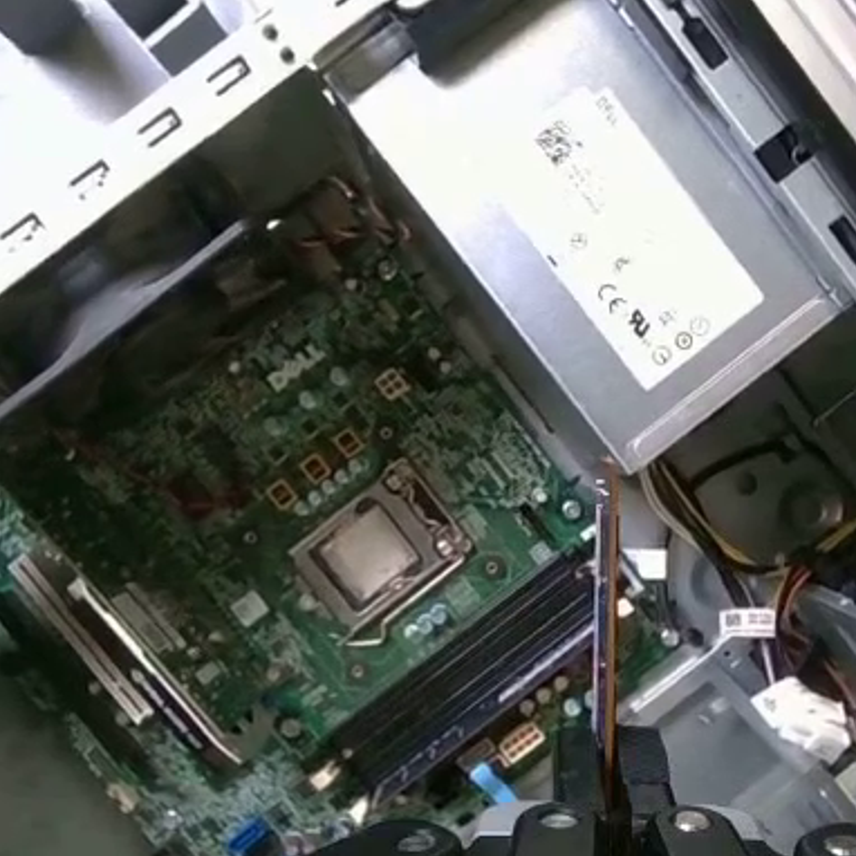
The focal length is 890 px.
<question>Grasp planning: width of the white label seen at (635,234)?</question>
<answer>About 42mm across.</answer>
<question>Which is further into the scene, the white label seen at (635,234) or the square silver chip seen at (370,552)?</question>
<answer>I think the square silver chip.</answer>
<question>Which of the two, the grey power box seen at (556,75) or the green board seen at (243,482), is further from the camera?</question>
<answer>The green board is further.</answer>
